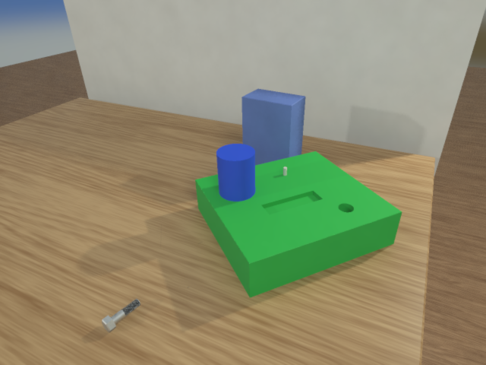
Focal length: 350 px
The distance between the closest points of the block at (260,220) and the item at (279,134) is 0.2 in.
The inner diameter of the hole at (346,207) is 0.7 in.
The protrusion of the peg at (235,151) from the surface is 2.1 in.
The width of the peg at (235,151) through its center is 1.8 in.
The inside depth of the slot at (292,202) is 0.2 in.
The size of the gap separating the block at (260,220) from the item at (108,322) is 4.0 in.
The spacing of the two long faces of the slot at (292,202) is 0.8 in.
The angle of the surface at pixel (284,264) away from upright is 0°.
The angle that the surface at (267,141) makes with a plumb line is 0°.
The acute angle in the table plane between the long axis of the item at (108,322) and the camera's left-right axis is 50°.
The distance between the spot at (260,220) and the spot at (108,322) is 6.9 in.
